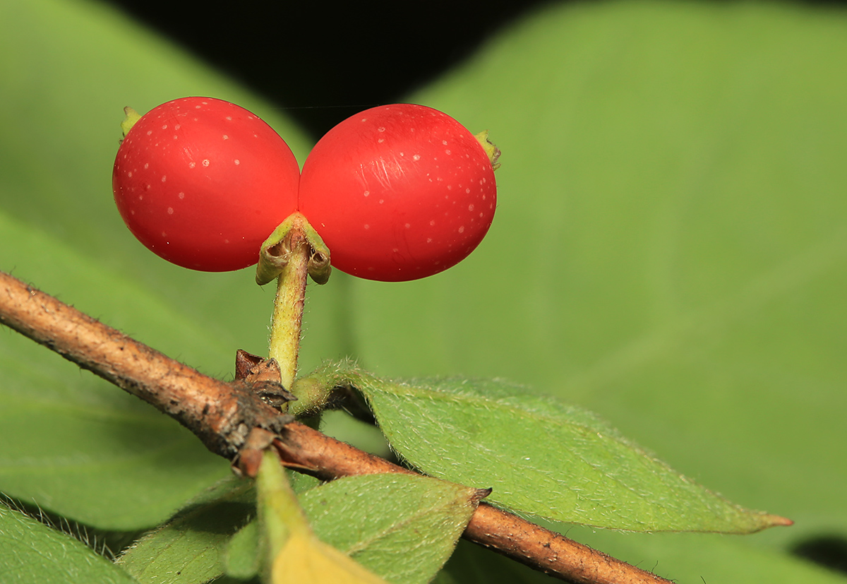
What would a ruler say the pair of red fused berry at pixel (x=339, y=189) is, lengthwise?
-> 14 millimetres
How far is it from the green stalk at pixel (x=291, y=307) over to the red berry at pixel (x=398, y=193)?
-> 6 millimetres
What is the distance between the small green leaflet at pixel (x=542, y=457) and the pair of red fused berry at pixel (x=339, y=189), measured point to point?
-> 13 millimetres
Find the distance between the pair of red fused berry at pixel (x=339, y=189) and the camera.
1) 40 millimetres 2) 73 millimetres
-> 1
